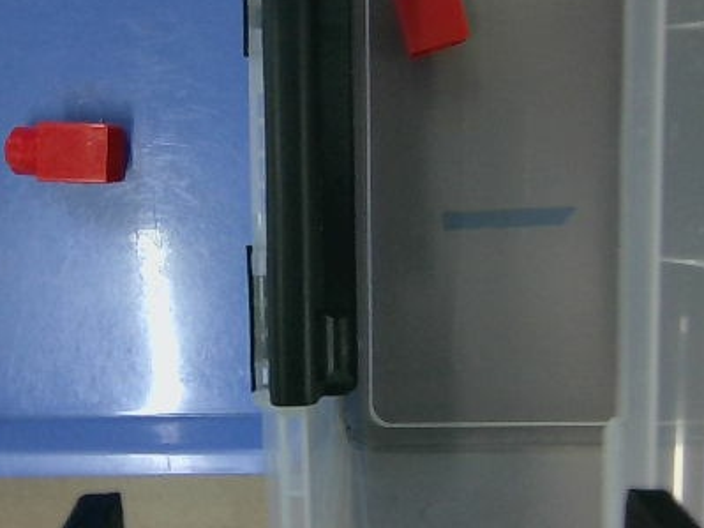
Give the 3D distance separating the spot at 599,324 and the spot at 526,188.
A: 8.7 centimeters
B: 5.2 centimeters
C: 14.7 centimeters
A
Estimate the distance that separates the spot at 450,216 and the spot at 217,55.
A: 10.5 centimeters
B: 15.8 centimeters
B
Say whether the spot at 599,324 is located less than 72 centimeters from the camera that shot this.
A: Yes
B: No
A
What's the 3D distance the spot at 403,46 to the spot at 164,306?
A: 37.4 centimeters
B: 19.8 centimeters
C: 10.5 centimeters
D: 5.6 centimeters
B
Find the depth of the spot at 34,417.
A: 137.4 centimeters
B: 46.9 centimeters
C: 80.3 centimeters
B
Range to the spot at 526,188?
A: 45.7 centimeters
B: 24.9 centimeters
A
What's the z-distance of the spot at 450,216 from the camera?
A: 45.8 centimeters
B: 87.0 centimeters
A
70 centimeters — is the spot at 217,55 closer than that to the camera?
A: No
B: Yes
B
